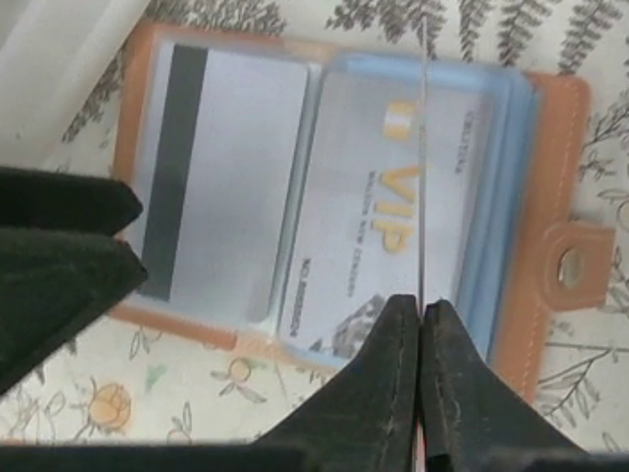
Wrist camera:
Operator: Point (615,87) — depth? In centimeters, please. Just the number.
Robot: 21.5
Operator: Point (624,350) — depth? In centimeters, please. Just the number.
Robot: 21.4
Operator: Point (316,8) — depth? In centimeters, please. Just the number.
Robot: 26.1
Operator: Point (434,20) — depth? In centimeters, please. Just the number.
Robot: 24.1
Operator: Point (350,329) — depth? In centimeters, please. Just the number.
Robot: 23.8
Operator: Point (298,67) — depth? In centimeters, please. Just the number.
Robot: 25.1
